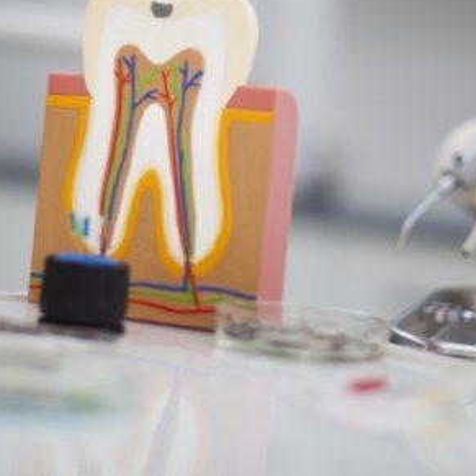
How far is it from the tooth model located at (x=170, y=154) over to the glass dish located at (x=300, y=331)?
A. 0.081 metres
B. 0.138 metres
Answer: B.
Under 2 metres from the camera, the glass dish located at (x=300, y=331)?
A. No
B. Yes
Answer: B.
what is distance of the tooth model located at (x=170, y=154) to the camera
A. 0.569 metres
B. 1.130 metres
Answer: B.
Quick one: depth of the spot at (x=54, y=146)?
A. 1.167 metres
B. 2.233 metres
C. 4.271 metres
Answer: A.
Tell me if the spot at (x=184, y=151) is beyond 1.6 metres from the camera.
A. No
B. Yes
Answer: A.
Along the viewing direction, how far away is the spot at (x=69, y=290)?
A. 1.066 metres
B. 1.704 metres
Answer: A.
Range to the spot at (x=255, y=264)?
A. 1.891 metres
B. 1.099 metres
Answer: B.
